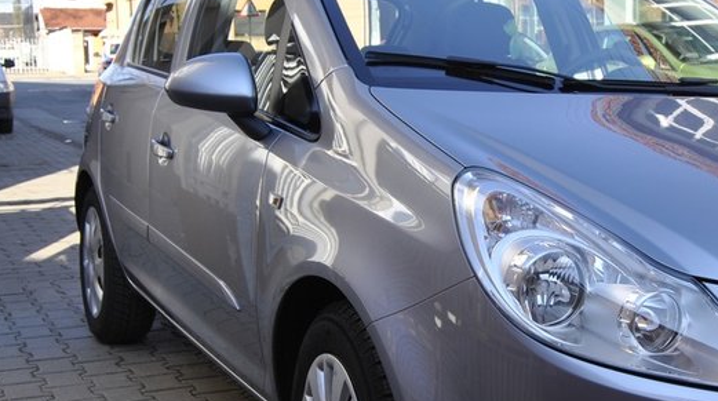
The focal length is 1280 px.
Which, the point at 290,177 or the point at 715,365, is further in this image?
the point at 290,177

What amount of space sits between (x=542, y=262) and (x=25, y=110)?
1087 inches

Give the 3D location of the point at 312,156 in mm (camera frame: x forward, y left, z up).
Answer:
(3232, 115, 110)

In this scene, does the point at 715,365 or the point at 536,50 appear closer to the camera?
the point at 715,365

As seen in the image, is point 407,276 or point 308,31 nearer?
point 407,276

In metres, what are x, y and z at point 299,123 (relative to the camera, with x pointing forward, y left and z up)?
(3.40, 0.15, 0.20)

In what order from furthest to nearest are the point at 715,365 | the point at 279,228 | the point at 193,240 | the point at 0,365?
1. the point at 0,365
2. the point at 193,240
3. the point at 279,228
4. the point at 715,365

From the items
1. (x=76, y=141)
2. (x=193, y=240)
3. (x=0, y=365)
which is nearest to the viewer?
(x=193, y=240)

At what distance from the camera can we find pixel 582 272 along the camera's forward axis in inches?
94.7

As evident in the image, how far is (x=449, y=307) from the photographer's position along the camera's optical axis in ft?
8.29

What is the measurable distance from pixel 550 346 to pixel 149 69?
119 inches

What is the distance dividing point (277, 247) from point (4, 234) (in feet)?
22.1

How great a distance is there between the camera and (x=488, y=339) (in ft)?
7.96

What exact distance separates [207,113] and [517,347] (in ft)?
6.25

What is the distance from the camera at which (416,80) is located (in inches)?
129

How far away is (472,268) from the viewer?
250cm

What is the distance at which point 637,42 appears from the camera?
378 centimetres

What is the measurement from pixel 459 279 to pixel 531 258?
157mm

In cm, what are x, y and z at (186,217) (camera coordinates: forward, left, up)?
(413, 54, -5)

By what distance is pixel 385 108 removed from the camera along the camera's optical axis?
3071 millimetres

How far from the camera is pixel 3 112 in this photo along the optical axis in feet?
68.4

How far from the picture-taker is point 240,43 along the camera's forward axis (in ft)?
13.7

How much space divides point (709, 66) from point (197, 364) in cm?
265
